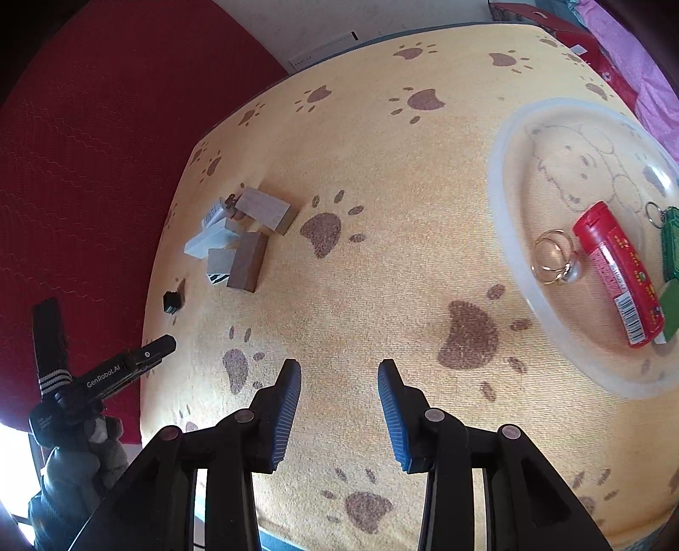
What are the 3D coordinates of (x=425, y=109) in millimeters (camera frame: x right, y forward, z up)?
(84, 200, 189)

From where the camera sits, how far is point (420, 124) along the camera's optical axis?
19.9 cm

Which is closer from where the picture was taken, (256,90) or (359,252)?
(359,252)

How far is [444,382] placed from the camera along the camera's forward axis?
15.2cm

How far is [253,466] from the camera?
6.0 centimetres

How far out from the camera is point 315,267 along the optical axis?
218 millimetres

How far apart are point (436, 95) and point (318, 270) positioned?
8.80 inches

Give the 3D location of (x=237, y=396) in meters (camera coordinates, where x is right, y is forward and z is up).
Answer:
(-0.102, 0.232, -0.097)

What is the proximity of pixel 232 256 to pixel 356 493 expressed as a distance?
0.254 meters

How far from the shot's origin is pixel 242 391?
0.755 feet

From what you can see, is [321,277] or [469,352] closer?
[469,352]

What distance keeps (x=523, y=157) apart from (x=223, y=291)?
32.3cm

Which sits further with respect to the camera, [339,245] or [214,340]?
[214,340]

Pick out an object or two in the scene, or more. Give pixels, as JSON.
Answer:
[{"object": "red tube", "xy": [618, 271]}, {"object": "clear round tray", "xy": [505, 204]}, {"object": "green tag", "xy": [671, 242]}]

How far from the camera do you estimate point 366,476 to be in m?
0.159

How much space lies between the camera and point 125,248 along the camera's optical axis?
372mm

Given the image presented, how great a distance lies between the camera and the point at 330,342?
196mm

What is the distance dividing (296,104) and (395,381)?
391 millimetres
